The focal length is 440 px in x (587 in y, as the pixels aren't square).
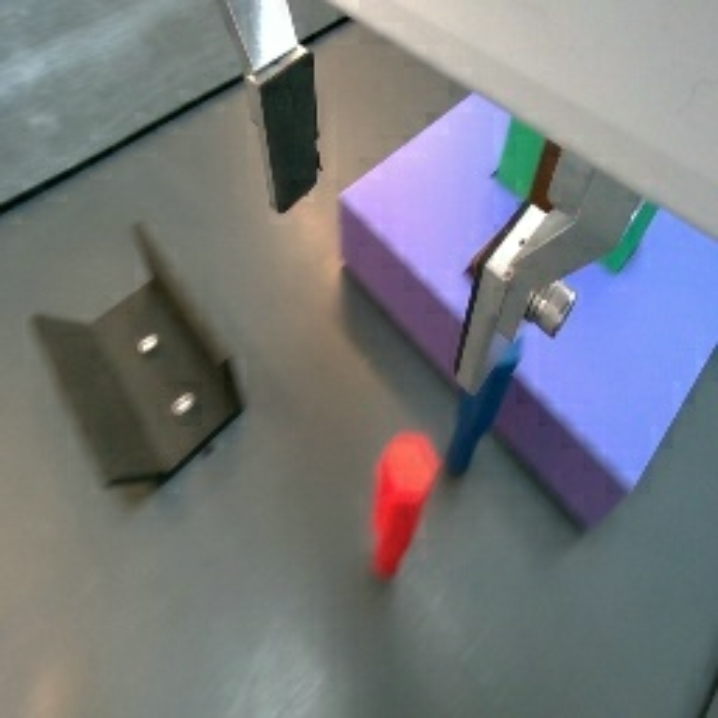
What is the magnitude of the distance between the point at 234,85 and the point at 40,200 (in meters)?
0.211

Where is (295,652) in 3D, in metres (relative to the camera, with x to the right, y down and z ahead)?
(-0.030, 0.121, 0.238)

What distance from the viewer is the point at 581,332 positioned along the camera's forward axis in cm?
26.7

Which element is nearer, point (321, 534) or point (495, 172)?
point (321, 534)

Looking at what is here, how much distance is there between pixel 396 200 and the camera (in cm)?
31.7

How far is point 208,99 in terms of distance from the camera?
18.39 inches

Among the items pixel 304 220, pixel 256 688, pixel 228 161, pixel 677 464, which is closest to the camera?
pixel 256 688

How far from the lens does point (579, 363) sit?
0.257m

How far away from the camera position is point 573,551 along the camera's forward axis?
26.3 cm

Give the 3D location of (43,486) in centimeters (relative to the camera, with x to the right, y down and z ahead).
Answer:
(-19.7, 6.2, 27.7)

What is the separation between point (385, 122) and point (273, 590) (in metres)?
0.357

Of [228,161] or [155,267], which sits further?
[228,161]

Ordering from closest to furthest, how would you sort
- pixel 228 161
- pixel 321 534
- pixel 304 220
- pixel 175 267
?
pixel 321 534 → pixel 175 267 → pixel 304 220 → pixel 228 161

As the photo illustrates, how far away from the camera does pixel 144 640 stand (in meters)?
0.240

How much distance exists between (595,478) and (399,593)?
4.70 inches

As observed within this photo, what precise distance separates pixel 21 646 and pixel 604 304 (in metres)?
0.373

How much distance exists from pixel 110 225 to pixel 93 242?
1.9 centimetres

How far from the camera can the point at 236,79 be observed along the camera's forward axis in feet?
1.577

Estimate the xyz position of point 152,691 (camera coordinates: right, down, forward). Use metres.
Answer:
(-0.105, 0.132, 0.229)

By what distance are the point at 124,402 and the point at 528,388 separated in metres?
0.258

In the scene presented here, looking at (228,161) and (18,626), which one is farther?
(228,161)

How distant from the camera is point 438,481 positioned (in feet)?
0.926

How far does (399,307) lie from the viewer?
0.322 meters
